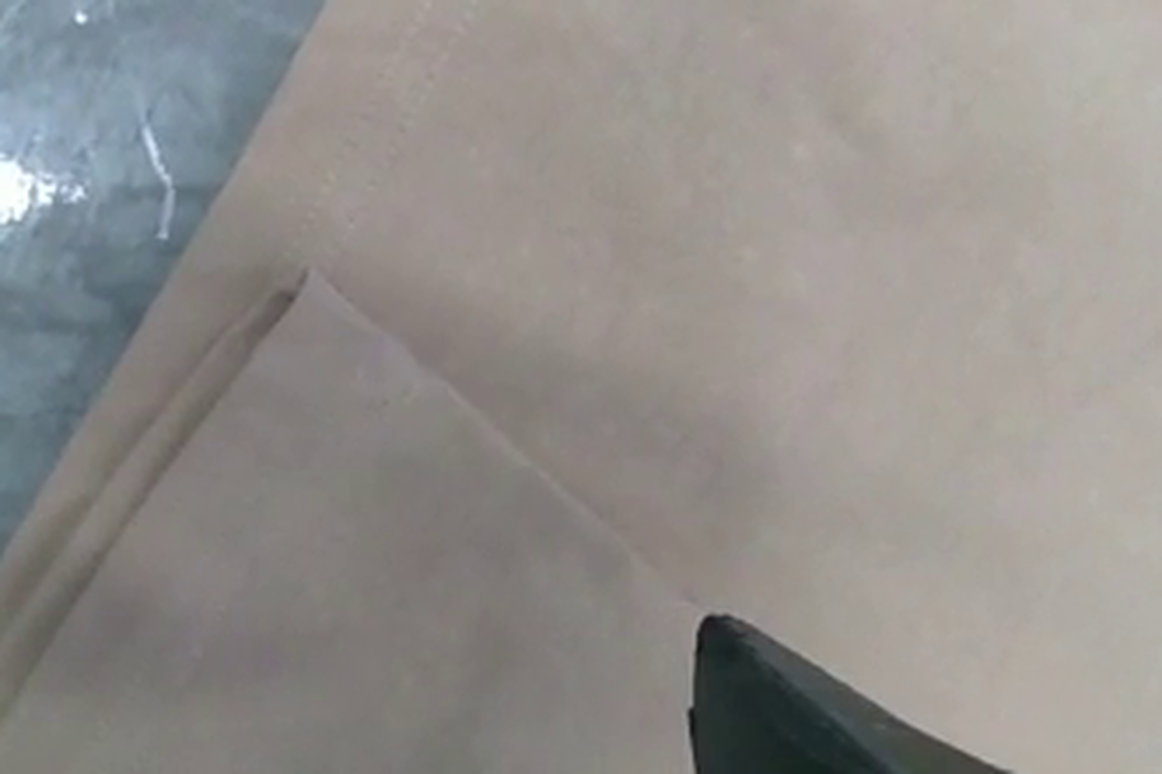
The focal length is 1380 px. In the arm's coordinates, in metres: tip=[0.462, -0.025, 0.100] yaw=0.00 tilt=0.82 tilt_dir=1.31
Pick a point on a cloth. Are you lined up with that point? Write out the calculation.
Cloth: pixel (894, 85)
Going straight down, the gripper lands at: (224, 539)
Error right in the image ≈ 0.120 m
Error up in the image ≈ 0.080 m
Image right, in the arm's axes = (cos(yaw), sin(yaw)) = (cos(0.00), sin(0.00)) = (1.000, 0.000)
Image up, in the arm's axes = (-sin(yaw), cos(yaw)) = (0.000, 1.000)
Move = error right · image right + error up · image up = 0.120 · (1.000, 0.000) + 0.080 · (0.000, 1.000) = (0.120, 0.080) m
Target = tip + move = (0.462, -0.025) + (0.120, 0.080) = (0.582, 0.055) m
Distance to move = √(0.120² + 0.080²) = 0.144 m
Lined up (within 0.02 m)? 0.144 ≥ 0.02, so no
